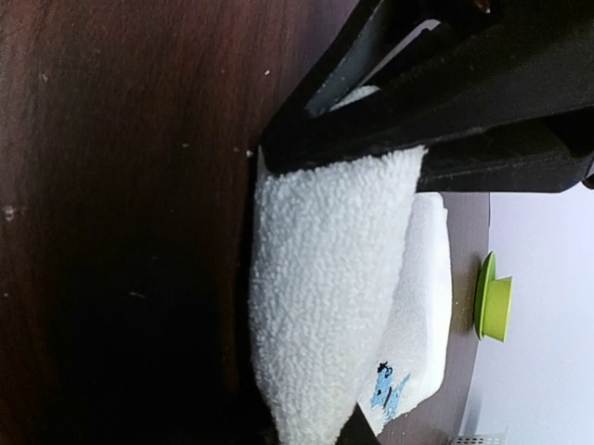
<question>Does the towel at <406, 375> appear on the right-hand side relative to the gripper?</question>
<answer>Yes</answer>
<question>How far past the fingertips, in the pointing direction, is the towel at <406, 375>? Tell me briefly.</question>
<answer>3.6 cm more.</answer>
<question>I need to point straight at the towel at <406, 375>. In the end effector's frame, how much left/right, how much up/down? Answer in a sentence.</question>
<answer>It's 5.3 cm right and 4.4 cm down in the gripper's frame.</answer>
